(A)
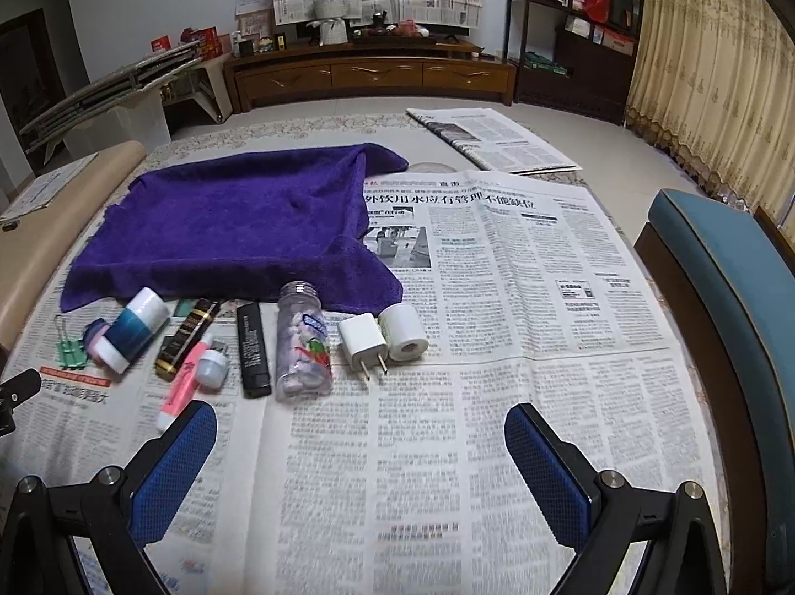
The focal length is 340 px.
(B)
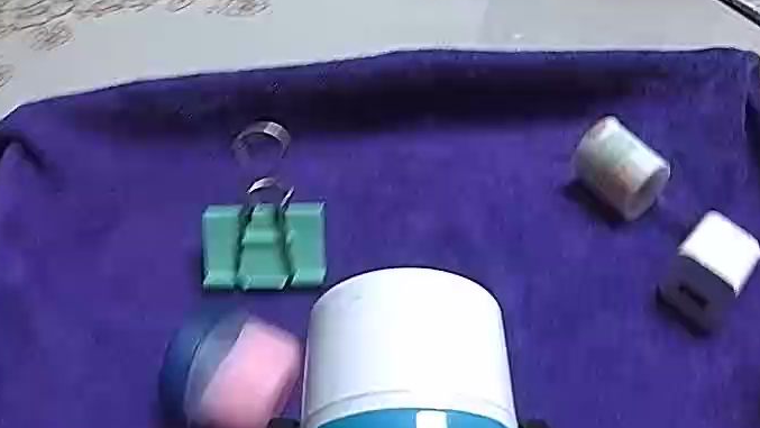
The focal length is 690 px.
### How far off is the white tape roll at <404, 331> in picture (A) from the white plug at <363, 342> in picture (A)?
2.9cm

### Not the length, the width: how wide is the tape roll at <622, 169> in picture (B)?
3.9cm

